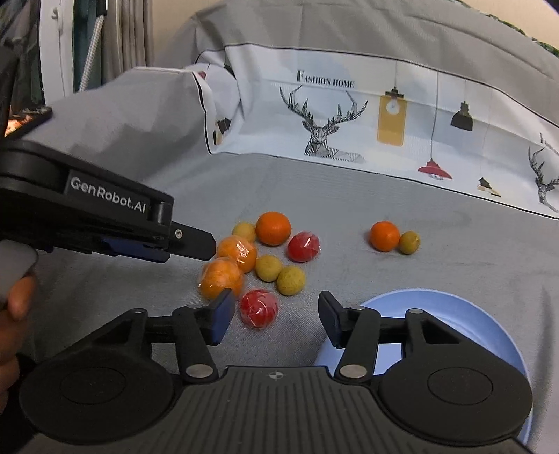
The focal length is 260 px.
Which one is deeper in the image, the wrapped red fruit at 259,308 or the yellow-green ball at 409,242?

yellow-green ball

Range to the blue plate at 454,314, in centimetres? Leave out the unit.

19.2

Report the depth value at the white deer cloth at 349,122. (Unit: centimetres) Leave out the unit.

52.1

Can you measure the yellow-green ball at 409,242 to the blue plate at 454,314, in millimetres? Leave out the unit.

107

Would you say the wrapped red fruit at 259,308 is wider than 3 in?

No.

